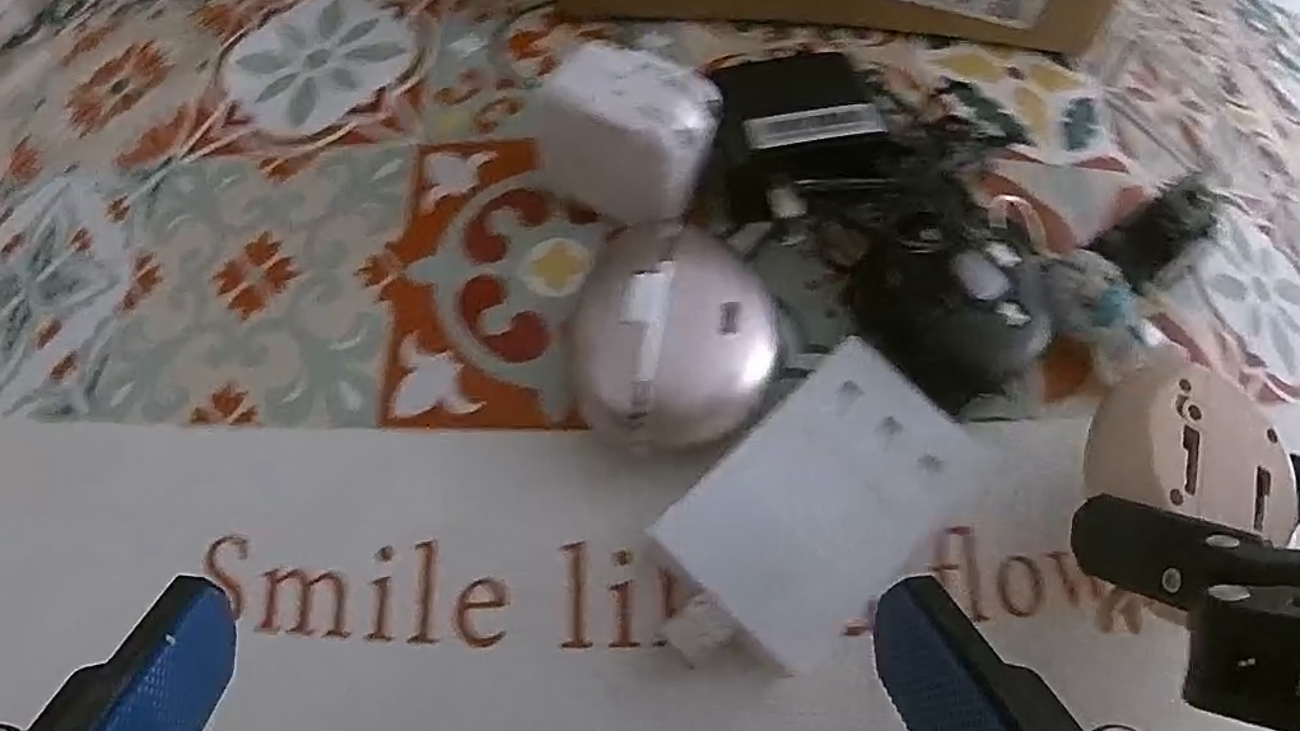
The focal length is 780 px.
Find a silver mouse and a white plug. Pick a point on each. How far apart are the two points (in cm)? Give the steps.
Silver mouse: pixel (672, 327), depth: about 18.0 cm
White plug: pixel (834, 494), depth: about 17.4 cm
Offset across the image: about 5.5 cm
Depth offset = 18.0 - 17.4 = 0.6 cm
Straight-line distance = sqrt(offset across the image^2 + depth offset^2) = sqrt(5.5^2 + 0.6^2) = 5.5 cm
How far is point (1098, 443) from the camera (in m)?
0.155
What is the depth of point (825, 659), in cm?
17.1
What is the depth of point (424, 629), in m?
0.179
